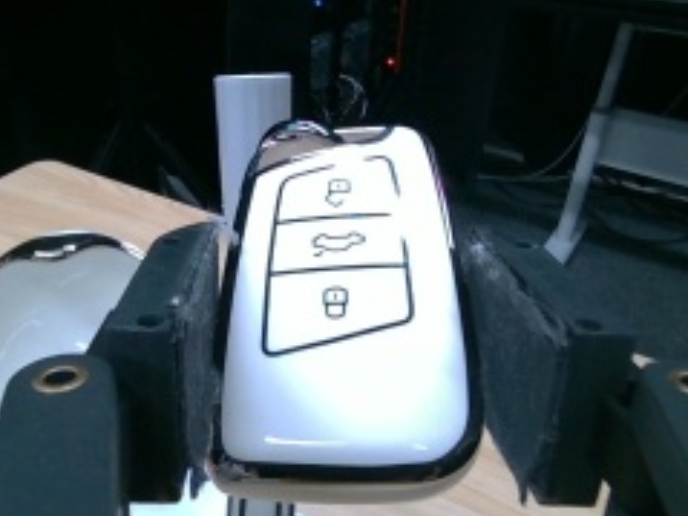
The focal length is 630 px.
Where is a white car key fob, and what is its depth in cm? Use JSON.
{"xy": [346, 425], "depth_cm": 8.4}
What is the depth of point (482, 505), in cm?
34.7
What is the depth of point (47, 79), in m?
1.565
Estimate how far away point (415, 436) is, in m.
0.083
